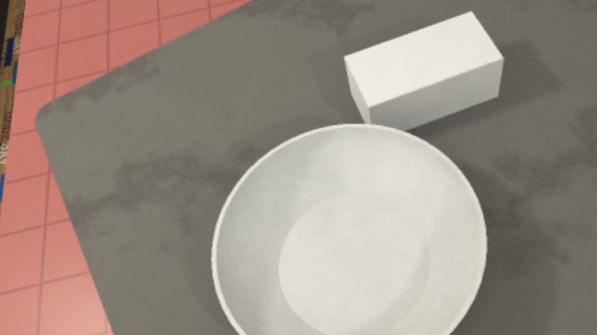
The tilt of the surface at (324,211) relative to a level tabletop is 0°.
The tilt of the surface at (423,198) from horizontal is 42°.
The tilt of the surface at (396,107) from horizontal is 90°.
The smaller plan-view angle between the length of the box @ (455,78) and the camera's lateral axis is 17°.
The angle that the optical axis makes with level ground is 57°.
